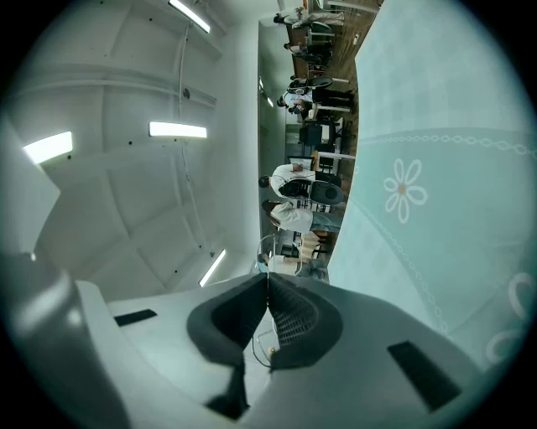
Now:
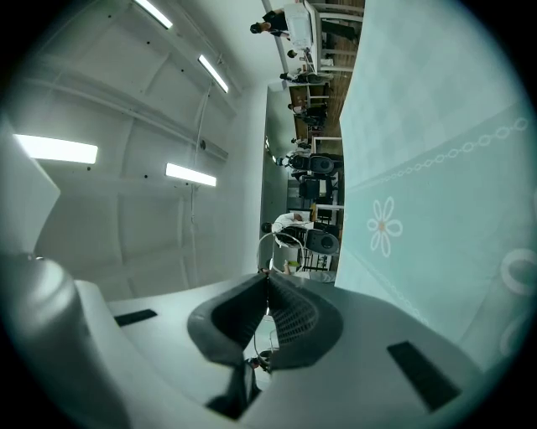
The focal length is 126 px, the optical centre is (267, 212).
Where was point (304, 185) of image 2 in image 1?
[304, 130]
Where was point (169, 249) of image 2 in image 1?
[170, 211]
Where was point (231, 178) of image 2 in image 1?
[222, 127]
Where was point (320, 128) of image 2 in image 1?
[323, 68]
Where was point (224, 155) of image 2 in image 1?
[212, 101]
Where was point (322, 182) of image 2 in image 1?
[325, 127]
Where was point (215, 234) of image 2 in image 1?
[213, 188]
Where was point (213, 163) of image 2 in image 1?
[201, 112]
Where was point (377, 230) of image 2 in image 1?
[395, 191]
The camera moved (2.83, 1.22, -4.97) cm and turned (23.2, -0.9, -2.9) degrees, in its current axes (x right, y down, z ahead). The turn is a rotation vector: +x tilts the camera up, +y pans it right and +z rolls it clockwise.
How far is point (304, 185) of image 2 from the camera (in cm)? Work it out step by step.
Same point in image 1: (304, 130)
Lens distortion: too large to triangulate
Estimated depth ≈ 303.6 cm
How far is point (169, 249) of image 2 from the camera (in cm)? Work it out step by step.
Same point in image 1: (170, 211)
Lens distortion: too large to triangulate
Estimated depth ≈ 246.4 cm
